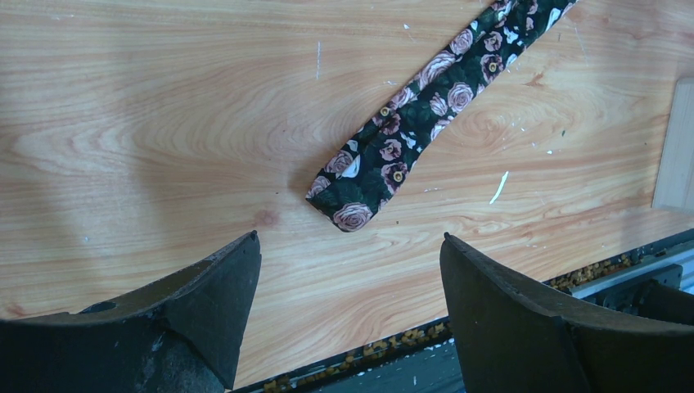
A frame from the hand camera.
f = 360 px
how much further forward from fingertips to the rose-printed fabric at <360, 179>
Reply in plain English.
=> Ignoring sideways offset, the rose-printed fabric at <360, 179> is ahead of the fingertips along the gripper's axis by 2.9 inches.
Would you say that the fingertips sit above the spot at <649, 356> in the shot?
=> Yes.
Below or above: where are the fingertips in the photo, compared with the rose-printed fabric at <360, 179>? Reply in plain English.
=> The fingertips appear below the rose-printed fabric at <360, 179> in the photo.
